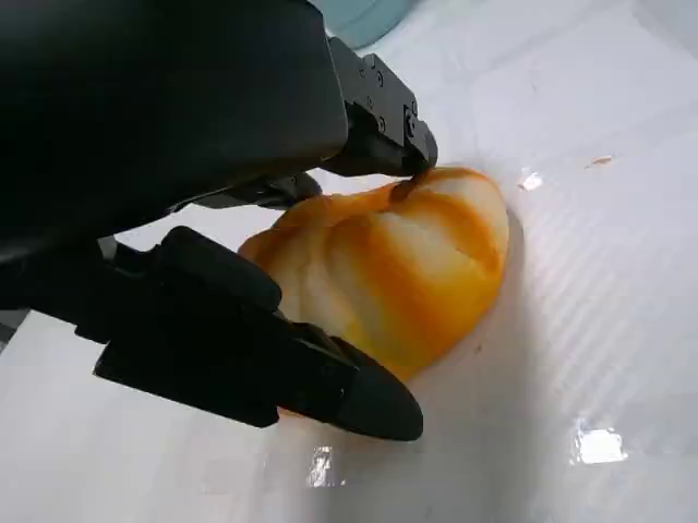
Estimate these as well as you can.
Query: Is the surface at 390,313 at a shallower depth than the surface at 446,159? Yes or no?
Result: Yes.
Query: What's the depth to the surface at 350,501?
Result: ~13.0 centimeters.
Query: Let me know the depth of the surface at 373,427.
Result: ~10.7 centimeters.
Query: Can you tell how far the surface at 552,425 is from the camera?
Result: ~10.9 centimeters.
